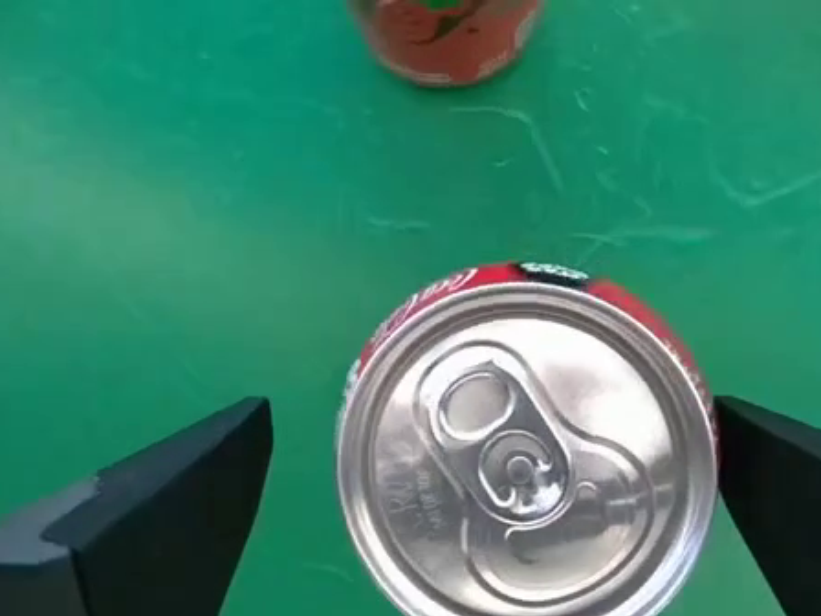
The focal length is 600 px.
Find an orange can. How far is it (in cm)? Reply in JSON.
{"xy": [446, 43], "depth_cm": 17.9}
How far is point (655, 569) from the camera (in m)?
0.092
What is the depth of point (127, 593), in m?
0.065
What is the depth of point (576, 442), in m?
0.093
